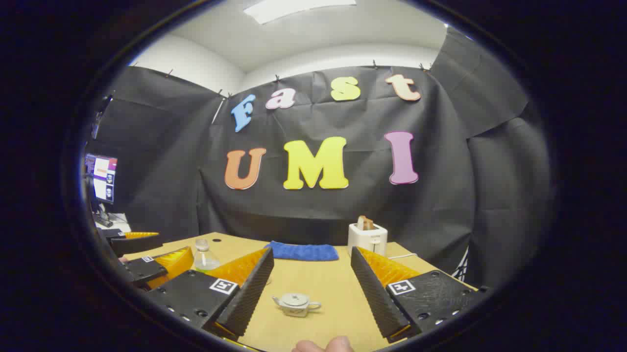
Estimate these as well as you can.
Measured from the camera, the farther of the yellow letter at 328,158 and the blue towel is the yellow letter.
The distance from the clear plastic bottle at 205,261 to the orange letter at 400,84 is 144.7 centimetres.
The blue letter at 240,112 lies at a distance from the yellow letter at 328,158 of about 96.1 centimetres.
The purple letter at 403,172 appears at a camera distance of 68.3 centimetres.
